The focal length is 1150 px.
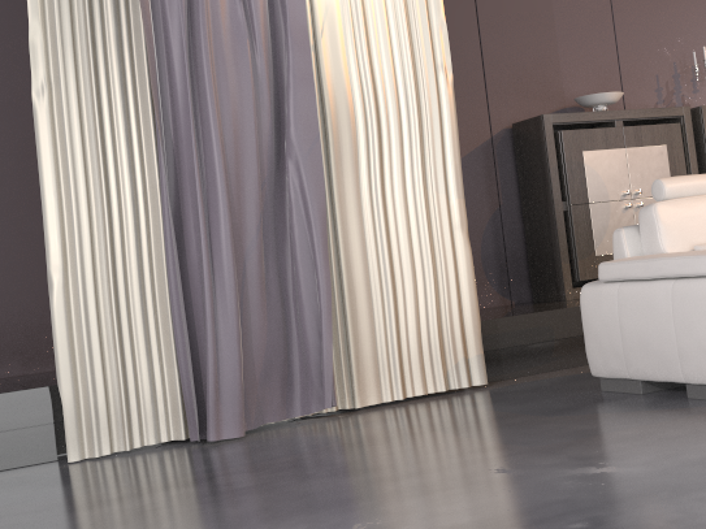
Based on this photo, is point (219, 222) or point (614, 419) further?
point (219, 222)

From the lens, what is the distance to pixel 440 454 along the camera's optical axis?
376 centimetres

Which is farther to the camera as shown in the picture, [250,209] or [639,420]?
[250,209]

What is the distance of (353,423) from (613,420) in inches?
48.1

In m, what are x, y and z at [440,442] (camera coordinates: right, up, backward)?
(0.30, -0.61, -4.00)

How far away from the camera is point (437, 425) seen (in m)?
4.40

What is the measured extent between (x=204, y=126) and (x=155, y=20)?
486mm

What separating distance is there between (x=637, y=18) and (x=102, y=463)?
4.52m

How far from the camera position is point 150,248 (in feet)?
16.0

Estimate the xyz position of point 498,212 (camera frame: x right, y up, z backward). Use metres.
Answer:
(0.87, 0.31, -6.81)

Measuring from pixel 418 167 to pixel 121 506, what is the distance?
2.30 meters

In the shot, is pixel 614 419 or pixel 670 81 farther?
pixel 670 81

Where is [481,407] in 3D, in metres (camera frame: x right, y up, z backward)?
(0.53, -0.58, -4.75)

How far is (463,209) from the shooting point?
542 centimetres

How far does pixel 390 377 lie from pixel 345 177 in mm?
922

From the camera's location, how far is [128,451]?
483cm

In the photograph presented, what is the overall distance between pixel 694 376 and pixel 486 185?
9.28 feet

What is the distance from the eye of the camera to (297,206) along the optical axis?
498 centimetres

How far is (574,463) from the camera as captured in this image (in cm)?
330

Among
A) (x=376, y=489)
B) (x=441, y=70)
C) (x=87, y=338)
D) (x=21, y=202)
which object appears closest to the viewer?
(x=376, y=489)

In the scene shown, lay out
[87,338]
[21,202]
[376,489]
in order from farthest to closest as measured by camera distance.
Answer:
[21,202]
[87,338]
[376,489]

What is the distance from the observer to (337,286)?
16.9 ft

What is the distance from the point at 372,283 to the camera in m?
5.23
